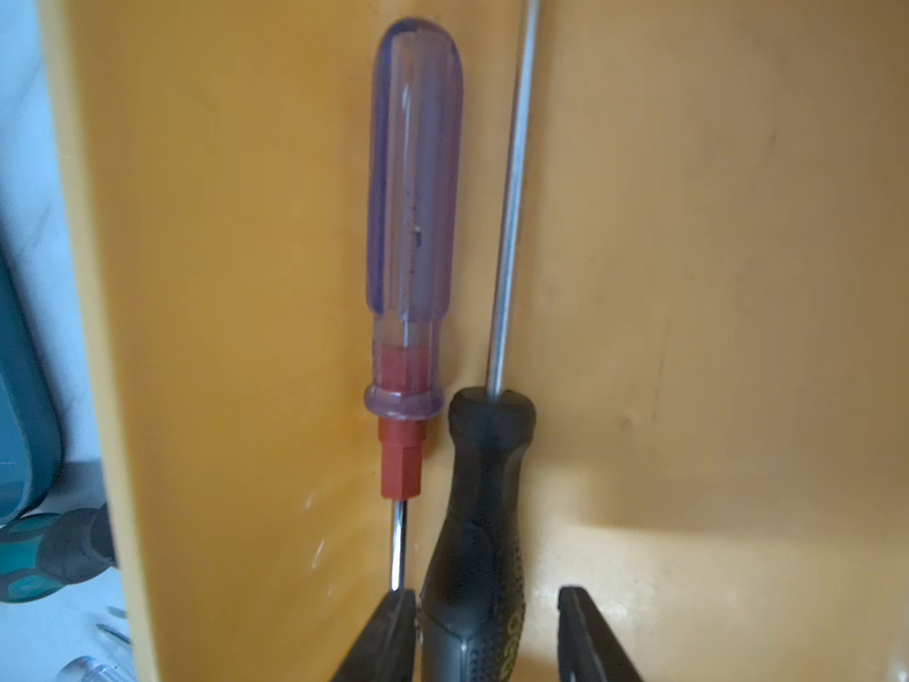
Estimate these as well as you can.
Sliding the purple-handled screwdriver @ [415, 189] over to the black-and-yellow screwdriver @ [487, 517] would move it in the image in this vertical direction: down.
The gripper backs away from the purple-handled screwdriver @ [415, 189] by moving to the right.
